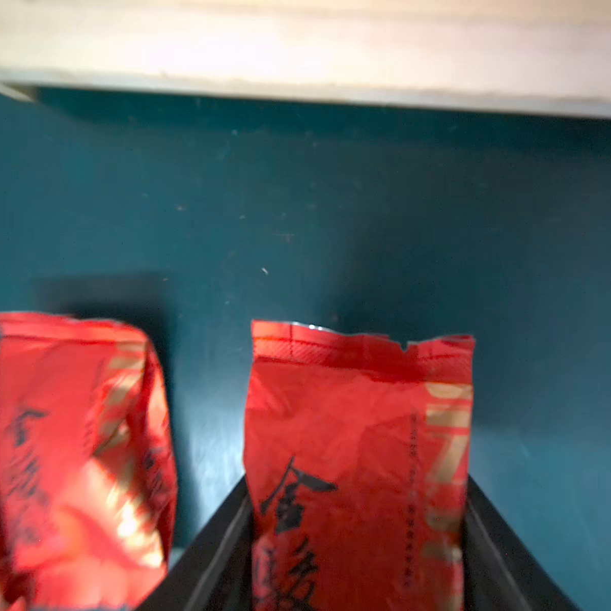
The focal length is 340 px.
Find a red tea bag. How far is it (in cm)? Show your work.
Location: (359, 408)
Edges: (245, 465), (466, 475)
Size in the image = √((466 - 245)² + (475 - 465)²) = 221 px
True size ≈ 4.6 cm
Distance = focal length · true size / size in the image = 340 · 4.6 / 221 = 7.1 cm
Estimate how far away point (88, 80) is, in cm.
11.2
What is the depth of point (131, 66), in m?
0.107
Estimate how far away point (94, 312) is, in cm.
13.6
